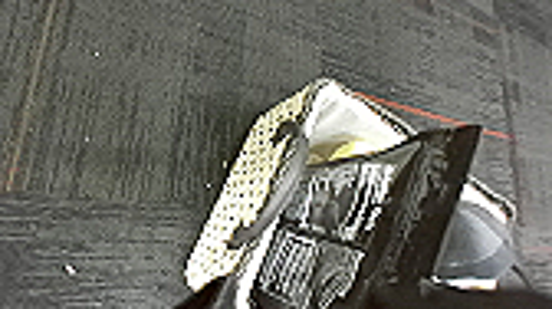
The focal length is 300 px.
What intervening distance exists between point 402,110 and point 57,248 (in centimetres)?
66.7

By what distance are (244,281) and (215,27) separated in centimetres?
40.4

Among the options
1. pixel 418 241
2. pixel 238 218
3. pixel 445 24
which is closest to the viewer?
pixel 418 241

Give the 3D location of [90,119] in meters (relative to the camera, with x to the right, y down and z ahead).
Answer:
(-0.239, -0.056, 0.386)

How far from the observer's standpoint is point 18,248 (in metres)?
0.333

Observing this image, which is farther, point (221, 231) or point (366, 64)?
point (366, 64)

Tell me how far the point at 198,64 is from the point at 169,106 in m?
0.087

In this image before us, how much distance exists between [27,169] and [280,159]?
11.90 inches

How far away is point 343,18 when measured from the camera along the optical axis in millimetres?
623

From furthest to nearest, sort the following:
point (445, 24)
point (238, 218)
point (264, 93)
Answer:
point (445, 24), point (264, 93), point (238, 218)

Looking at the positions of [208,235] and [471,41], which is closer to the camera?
[208,235]

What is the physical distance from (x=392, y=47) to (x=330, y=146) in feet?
1.250

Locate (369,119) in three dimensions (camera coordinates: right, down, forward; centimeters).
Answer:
(12.4, -5.4, 37.3)

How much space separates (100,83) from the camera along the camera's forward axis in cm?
39.9

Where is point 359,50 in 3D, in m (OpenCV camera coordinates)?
(0.187, -0.239, 0.628)

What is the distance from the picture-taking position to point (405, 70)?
683 millimetres

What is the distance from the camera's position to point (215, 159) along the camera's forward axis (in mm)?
452

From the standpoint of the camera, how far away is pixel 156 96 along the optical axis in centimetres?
42.8

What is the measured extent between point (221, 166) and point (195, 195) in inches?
2.36

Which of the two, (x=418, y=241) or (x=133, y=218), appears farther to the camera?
(x=133, y=218)

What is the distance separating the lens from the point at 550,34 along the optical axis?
3.538ft

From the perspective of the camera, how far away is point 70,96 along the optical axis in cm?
38.1

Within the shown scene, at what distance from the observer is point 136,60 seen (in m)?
0.424
